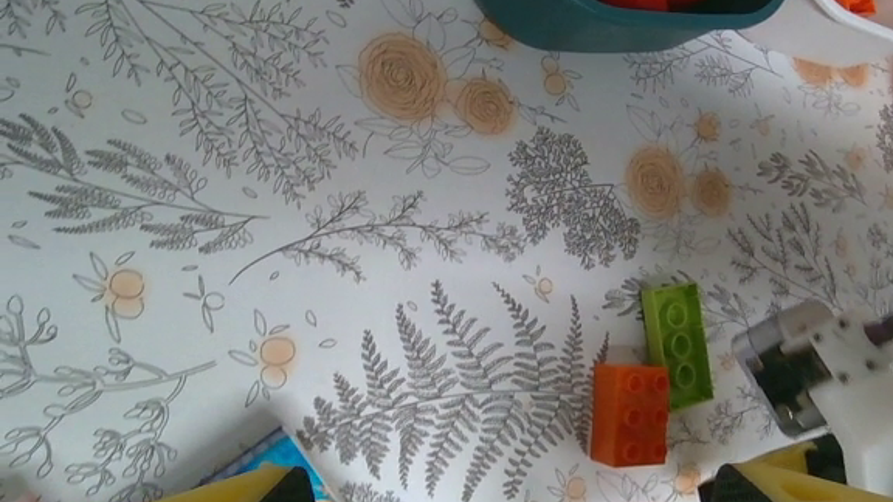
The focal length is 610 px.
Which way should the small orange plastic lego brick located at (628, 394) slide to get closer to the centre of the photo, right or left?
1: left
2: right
1
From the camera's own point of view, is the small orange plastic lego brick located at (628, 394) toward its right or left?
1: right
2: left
1
